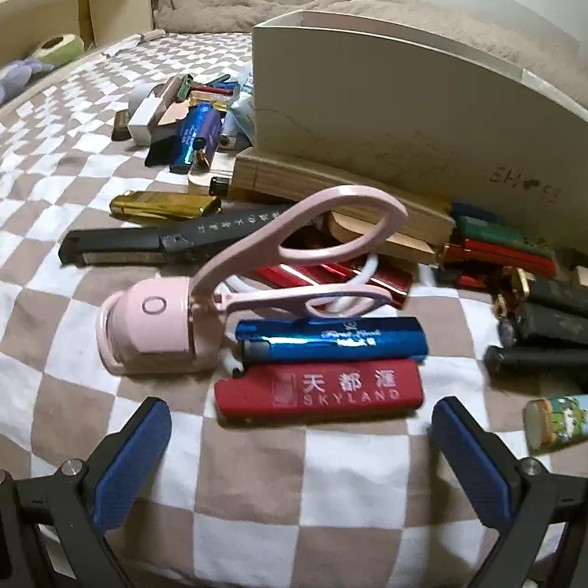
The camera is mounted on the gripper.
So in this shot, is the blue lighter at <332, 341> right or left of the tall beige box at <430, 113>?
left
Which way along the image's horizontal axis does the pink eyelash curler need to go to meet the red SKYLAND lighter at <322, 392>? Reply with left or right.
right
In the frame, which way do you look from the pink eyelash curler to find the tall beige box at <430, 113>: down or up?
up
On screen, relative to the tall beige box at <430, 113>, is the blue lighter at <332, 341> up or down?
down
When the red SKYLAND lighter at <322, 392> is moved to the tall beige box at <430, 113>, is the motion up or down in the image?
up
